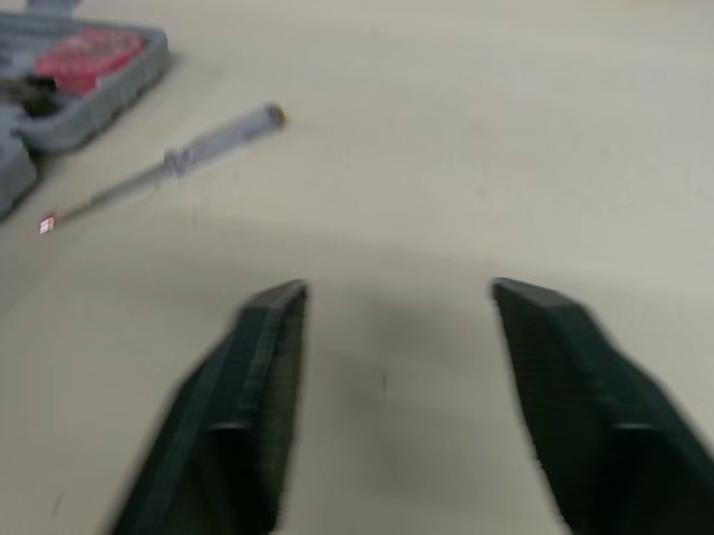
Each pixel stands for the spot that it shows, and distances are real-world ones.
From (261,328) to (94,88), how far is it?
0.851ft

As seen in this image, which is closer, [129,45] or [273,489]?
[273,489]

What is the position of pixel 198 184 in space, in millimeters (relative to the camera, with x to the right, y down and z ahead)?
(-80, -41, 220)

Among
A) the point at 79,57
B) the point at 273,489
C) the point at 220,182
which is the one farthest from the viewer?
the point at 79,57

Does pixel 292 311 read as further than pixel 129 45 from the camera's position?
No

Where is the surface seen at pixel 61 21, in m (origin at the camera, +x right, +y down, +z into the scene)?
(-0.202, -0.167, 0.298)

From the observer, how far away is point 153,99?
27.2 centimetres

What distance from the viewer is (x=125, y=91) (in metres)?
0.26

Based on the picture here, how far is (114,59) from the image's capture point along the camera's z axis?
26.6 centimetres

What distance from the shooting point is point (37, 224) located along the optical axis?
8.01 inches

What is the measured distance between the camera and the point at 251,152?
0.23 metres

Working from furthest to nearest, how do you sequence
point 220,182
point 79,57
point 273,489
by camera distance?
1. point 79,57
2. point 220,182
3. point 273,489

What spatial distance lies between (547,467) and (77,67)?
30.9cm

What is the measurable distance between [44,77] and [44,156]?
0.05 m

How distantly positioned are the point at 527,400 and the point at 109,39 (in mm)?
325

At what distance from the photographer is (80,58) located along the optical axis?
264mm

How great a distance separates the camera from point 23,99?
23.9cm

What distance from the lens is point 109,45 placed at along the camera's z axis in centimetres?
27.6

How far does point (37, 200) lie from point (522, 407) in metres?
0.24

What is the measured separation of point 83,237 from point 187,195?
50mm

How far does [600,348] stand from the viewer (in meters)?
0.07

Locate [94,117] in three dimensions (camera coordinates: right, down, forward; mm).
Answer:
(-145, -82, 241)

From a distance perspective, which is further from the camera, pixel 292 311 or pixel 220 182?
pixel 220 182
